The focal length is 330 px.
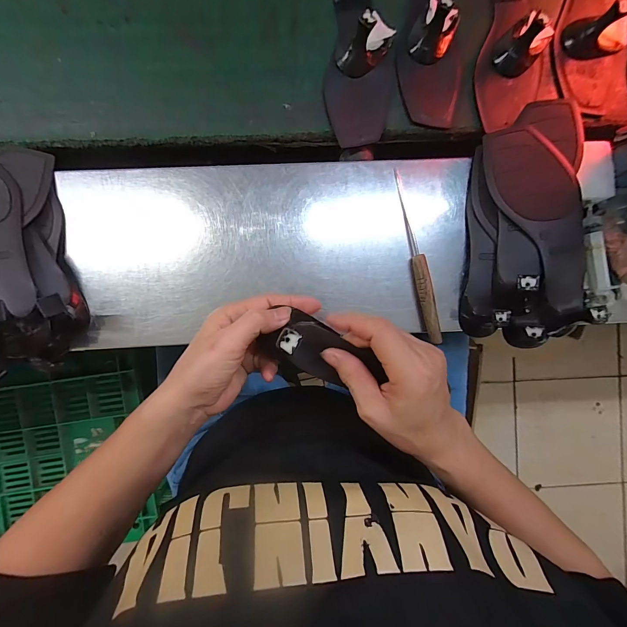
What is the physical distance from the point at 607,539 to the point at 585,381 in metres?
0.614

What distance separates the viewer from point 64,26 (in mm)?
371

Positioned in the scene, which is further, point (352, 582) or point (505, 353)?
point (505, 353)

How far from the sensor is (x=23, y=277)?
1.014ft

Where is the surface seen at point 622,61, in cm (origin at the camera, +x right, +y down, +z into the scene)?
(37.3, -30.5, 41.6)

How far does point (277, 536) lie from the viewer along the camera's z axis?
7.48 inches

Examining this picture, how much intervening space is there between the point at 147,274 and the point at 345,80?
320 mm

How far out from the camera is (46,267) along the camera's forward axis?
1.069 ft

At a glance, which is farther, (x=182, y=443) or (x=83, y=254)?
(x=83, y=254)

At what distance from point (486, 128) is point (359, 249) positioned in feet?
0.701

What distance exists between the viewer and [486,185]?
0.366 m

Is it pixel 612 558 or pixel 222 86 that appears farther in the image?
pixel 612 558

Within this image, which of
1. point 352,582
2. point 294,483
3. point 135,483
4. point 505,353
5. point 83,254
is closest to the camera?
point 352,582

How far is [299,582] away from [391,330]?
15.9 centimetres

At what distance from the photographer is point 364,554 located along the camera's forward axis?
0.612ft

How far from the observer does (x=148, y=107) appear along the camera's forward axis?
1.258 ft

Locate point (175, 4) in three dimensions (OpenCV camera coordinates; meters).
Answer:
(-0.161, -0.358, 0.382)

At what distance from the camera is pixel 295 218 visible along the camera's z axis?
0.369 m

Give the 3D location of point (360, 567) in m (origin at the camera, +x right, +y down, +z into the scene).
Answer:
(0.026, 0.144, 0.182)

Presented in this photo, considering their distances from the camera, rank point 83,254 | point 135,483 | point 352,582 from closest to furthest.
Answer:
1. point 352,582
2. point 135,483
3. point 83,254

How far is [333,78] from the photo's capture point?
39.0 cm

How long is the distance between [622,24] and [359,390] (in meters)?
0.539

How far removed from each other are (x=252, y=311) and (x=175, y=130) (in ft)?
0.913
